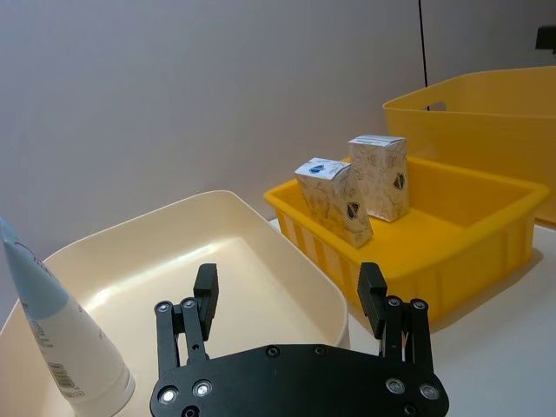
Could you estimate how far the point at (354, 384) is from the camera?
111mm.
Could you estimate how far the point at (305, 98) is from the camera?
495mm.
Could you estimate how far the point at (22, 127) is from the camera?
374mm.
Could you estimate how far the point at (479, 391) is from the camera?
222mm.
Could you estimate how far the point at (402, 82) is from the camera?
552mm.
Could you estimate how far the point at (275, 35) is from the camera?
451mm.
